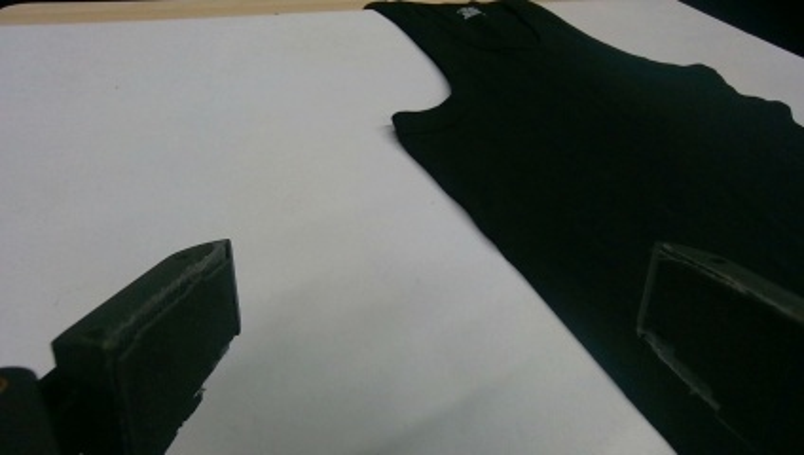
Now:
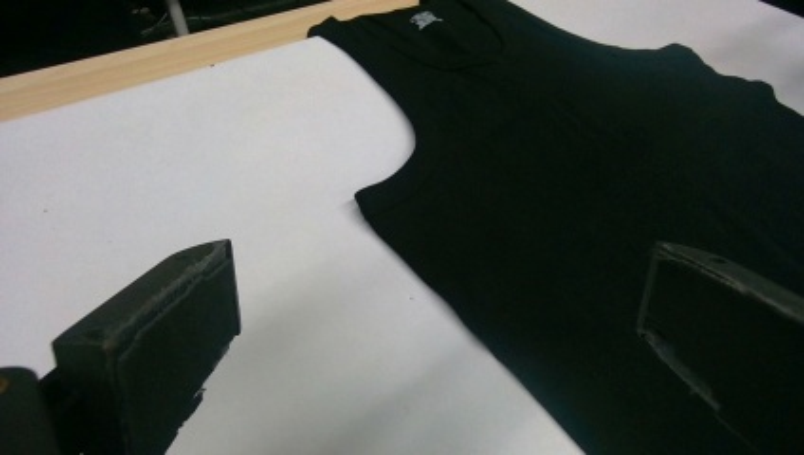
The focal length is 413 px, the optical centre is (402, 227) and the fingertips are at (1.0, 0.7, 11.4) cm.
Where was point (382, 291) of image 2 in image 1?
[406, 201]
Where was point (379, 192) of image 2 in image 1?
[414, 119]
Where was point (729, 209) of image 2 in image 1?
[738, 188]
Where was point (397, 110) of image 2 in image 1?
[436, 68]
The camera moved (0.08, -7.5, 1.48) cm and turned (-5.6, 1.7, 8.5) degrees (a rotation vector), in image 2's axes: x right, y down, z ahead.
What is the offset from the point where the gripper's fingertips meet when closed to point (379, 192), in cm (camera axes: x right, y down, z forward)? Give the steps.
In image 1: (414, 119)
Lens distortion: small
With the camera's turn undone = (414, 119) rotated by (5.6, -1.7, -8.5) degrees = (382, 75)
Shift in y = 75 - 192 = -117 px
Pixels from centre = 75 - 227 = -152 px
Depth = (focal length × move down - pixels from centre × move ahead) / shift = (413 × (-7.5) - (-152) × 1.48) / (-117) = (-3097.5 - (-224.96)) / (-117) = -2872.54 / (-117) = 24.6 cm
Right of the camera = (x - centre x) × depth / focal length = (379 - 402) × 24.6 / 413 = -1.4 cm
Down from the camera = (y - centre y) × depth / focal length = (192 - 227) × 24.6 / 413 = -2.1 cm
Offset = (right, down, depth) - fingertips = (-1.4, -2.1, 24.6) - (1.0, 0.7, 11.4) = (-2.4, -2.8, 13.2) cm
Is that point where the fingertips would close? no
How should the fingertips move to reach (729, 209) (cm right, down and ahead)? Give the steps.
In image 1: (738, 188)
Lens distortion: small
With the camera's turn undone = (738, 188) rotated by (5.6, -1.7, -8.5) degrees = (712, 100)
Shift in y = 100 - 209 = -109 px
Pixels from centre = 100 - 227 = -127 px
Depth = (focal length × move down - pixels from centre × move ahead) / shift = (413 × (-7.5) - (-127) × 1.48) / (-109) = (-3097.5 - (-187.96)) / (-109) = -2909.54 / (-109) = 26.7 cm
Right of the camera ≈ 21.4 cm
Down from the camera ≈ -1.2 cm
Offset = (right, down, depth) - fingertips = (21.4, -1.2, 26.7) - (1.0, 0.7, 11.4) = (20.4, -1.9, 15.3) cm
Is that point where the fingertips would close? no
